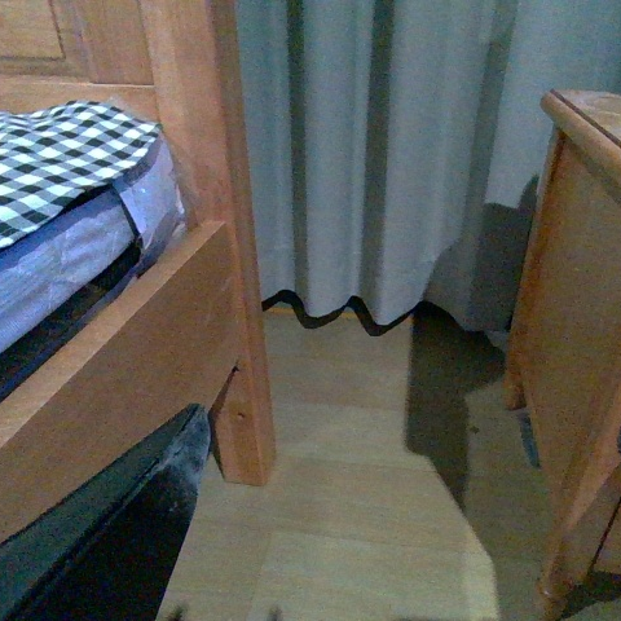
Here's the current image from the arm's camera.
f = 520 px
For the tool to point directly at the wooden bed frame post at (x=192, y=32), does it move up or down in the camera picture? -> up
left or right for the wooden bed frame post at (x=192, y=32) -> left
